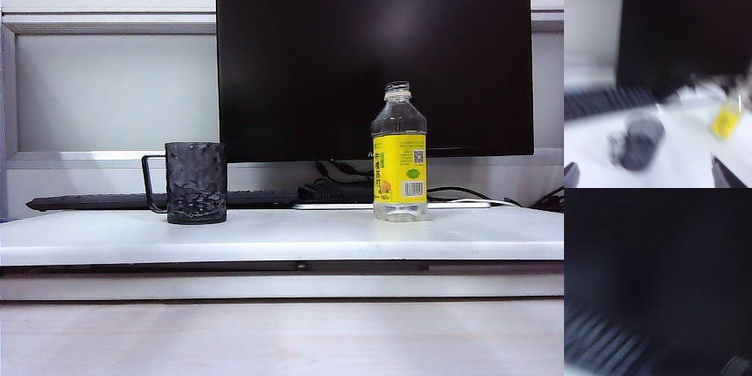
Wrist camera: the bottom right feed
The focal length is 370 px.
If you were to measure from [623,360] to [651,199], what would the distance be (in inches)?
9.72

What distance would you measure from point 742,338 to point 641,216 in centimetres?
17.7

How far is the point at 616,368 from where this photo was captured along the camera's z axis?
0.52 metres

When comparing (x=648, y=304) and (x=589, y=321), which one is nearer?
(x=648, y=304)

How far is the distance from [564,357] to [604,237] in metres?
0.19

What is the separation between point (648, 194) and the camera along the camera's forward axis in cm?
39.9

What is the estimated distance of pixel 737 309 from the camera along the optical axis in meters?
0.40

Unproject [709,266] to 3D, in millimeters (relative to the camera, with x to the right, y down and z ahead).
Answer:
(55, -17, 396)

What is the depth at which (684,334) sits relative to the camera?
457 mm

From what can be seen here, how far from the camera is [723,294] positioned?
0.40m

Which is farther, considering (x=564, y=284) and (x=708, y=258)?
(x=564, y=284)

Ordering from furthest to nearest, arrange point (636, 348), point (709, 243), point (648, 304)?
1. point (636, 348)
2. point (648, 304)
3. point (709, 243)

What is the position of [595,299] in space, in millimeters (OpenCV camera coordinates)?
(-87, 25, 514)

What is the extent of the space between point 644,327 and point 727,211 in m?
0.20

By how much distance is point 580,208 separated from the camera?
0.46 metres

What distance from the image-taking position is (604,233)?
17.85 inches

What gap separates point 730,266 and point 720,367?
197 mm

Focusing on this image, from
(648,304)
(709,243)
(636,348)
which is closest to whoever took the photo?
(709,243)

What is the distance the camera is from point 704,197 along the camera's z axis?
1.204ft

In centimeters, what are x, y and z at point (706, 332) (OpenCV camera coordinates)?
(5.8, 6.0, 43.6)

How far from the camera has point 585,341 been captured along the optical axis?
571 mm

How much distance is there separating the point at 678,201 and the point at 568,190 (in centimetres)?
14.7
